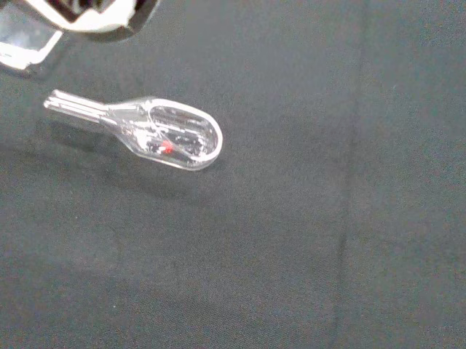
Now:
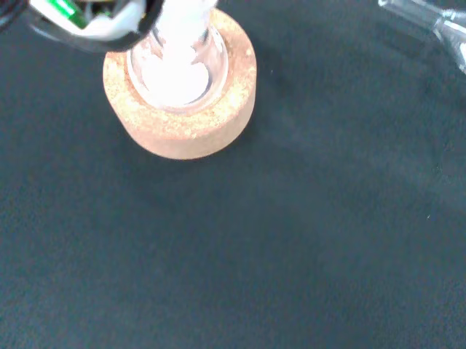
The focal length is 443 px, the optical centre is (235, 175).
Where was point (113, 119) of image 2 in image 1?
out of view
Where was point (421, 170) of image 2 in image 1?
[106, 260]
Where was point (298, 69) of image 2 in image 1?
out of view
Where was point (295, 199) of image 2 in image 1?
out of view
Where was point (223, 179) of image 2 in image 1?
out of view
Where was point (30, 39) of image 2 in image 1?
out of view
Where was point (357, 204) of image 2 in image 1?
[36, 315]
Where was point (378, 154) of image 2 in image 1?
[59, 254]
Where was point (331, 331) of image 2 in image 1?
out of view
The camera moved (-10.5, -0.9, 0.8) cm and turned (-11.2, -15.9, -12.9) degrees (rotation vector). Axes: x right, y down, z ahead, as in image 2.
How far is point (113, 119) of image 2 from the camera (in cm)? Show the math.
In image 1: out of view, so can't triangulate
Depth ≈ 25.3 cm
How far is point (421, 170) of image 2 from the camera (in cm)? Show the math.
In image 1: (106, 260)
Lens distortion: small
Without the rotation = (106, 260) rotated by (11.2, 15.9, 12.9) degrees = (227, 155)
Shift in x = 227 - 421 = -194 px
Pixels from centre = 227 - 235 = -8 px
Depth = (focal length * move right - pixels from centre * move ahead) / shift = (443 * (-10.5) - (-8) * 0.8) / (-194) = (-4651.5 - (-6.4)) / (-194) = -4645.1 / (-194) = 23.9 cm
